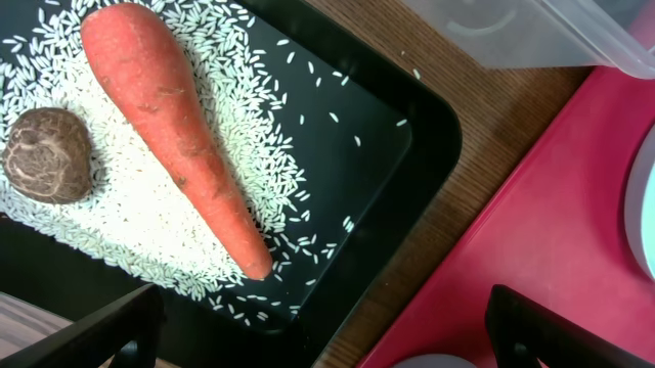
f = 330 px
**Question:** Robot: what's my move to the carrot at (x=137, y=60) in my own frame, on all axes, in inches? A rough figure will do.
**Answer:** Travel 3 inches left, 2 inches up and 3 inches forward.

**Question:** Compute the distance between the fingertips and the red tray at (x=542, y=244). Give it in inches. A rough figure will do.
**Answer:** About 8 inches straight-line.

**Question:** What distance is the black tray at (x=51, y=276) from the camera at, in inches? A rough figure will do.
**Answer:** About 7 inches.

**Question:** Would the gripper have to move left or right to meet the black tray at (x=51, y=276)?
**Answer:** Left.

